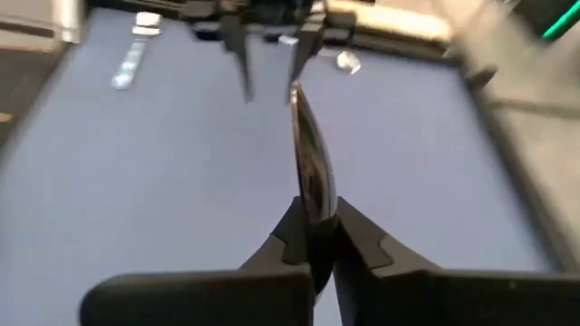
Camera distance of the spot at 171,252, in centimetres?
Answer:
approximately 32.4 cm
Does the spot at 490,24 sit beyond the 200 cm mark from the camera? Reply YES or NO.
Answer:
YES
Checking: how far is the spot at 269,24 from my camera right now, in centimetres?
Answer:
approximately 30.6 cm
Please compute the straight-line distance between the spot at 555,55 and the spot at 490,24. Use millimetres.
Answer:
approximately 600 mm
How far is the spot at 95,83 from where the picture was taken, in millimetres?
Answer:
approximately 422 mm
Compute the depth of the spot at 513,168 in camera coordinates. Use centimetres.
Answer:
approximately 48.9 cm
